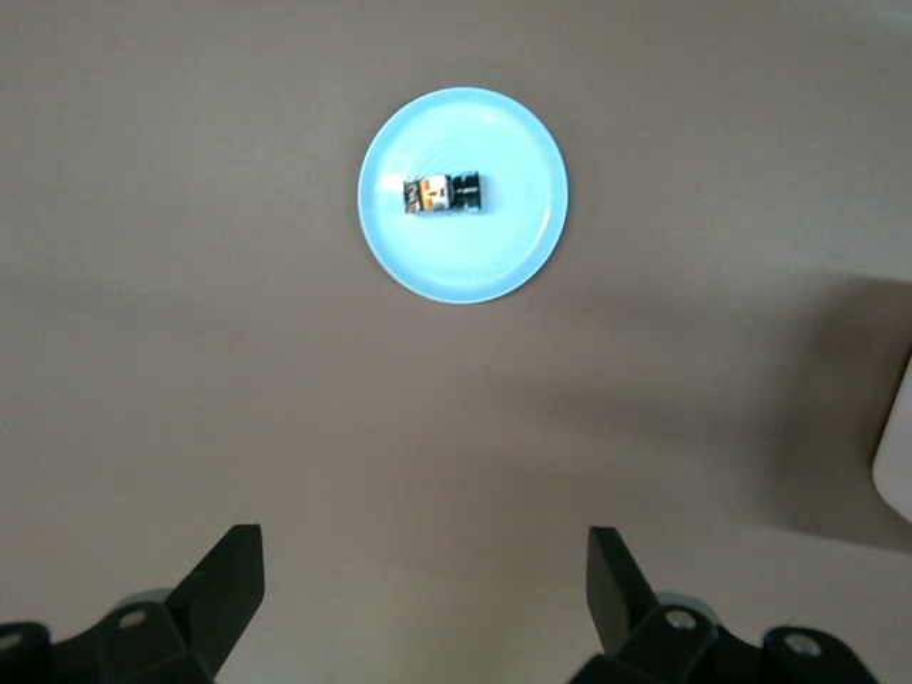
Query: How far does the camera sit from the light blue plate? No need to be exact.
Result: The light blue plate sits about 0.51 m away.
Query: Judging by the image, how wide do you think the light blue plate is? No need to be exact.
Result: The light blue plate: about 0.19 m.
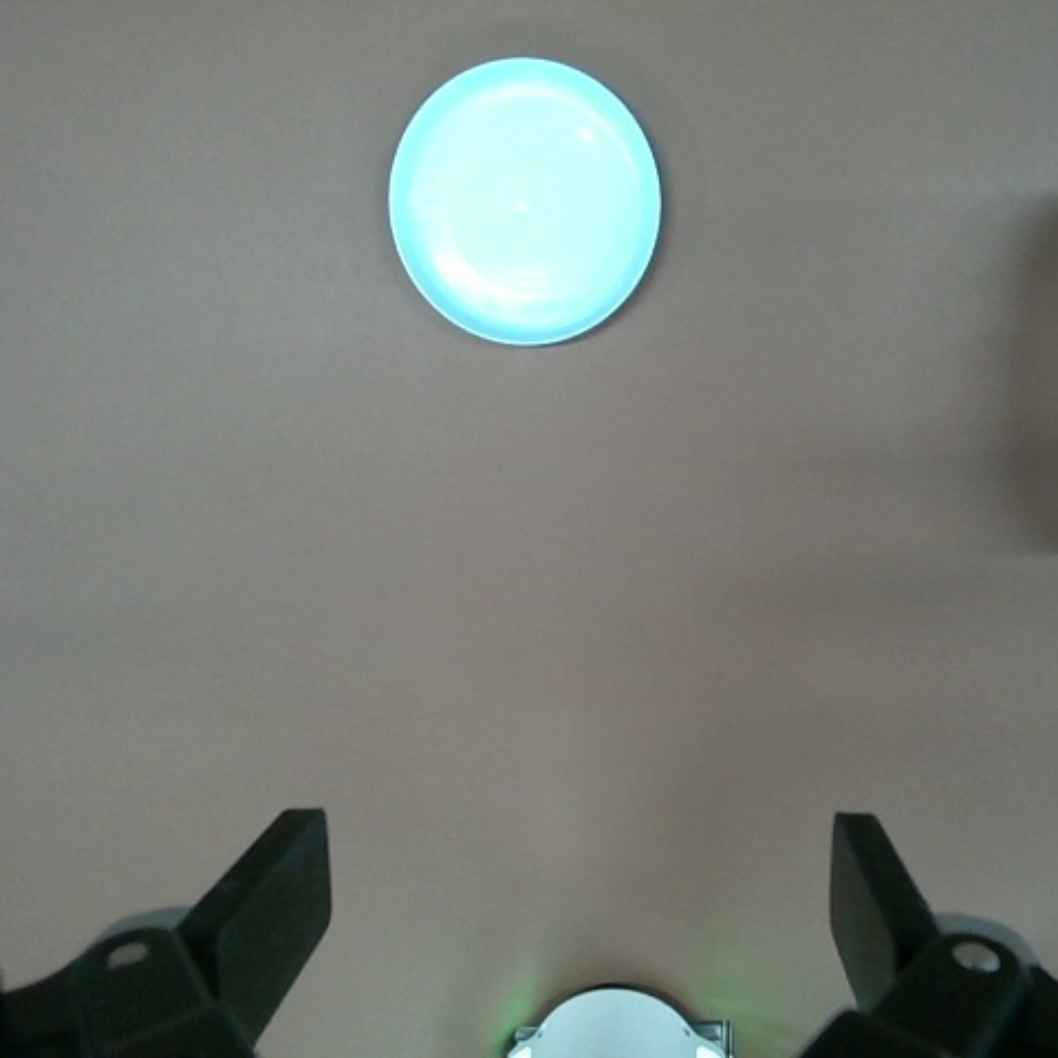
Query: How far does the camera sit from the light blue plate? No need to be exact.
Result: The light blue plate sits about 0.59 m away.
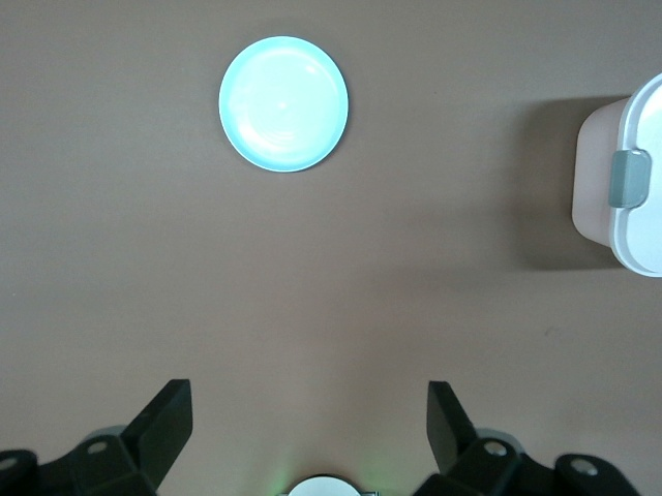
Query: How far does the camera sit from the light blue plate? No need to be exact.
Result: The light blue plate sits about 0.58 m away.
